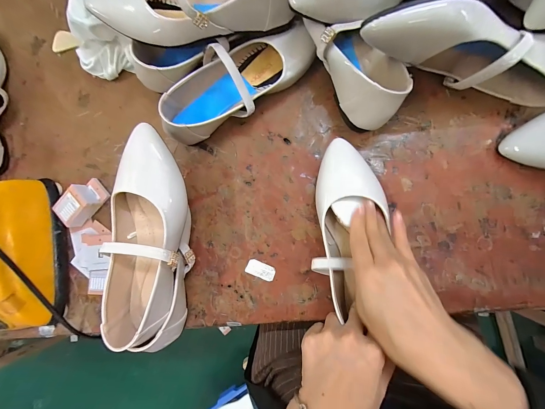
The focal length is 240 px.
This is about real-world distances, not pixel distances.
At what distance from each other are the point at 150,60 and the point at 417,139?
374 mm

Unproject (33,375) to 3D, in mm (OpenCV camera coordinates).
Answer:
(-1194, 855, 1214)

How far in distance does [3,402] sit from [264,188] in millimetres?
1892

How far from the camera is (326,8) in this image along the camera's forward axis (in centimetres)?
27.2

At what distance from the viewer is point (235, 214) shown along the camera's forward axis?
0.343 metres

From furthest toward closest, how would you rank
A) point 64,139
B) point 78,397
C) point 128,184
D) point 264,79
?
point 78,397
point 64,139
point 264,79
point 128,184

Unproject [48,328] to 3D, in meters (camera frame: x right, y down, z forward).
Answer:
(-0.344, 0.190, 0.374)

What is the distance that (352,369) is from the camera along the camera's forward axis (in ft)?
0.703

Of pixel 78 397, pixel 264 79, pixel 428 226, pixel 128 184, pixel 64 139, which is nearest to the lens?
pixel 128 184

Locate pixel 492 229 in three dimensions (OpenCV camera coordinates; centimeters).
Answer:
(27.0, 3.1, 29.8)

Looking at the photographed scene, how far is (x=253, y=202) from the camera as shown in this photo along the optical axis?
1.106ft

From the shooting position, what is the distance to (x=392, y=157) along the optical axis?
0.317 meters

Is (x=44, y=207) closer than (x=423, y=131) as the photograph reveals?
No

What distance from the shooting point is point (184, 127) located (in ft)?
0.974

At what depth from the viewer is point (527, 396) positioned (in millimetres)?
180

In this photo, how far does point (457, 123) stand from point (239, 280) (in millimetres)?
348

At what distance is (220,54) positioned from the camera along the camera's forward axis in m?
0.294

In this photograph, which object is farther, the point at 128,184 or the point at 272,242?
the point at 272,242

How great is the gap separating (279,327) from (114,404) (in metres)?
1.597

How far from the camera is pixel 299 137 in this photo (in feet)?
1.091

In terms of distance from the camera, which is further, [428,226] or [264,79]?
[264,79]

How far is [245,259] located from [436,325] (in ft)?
0.723

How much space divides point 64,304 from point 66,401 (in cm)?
151.8
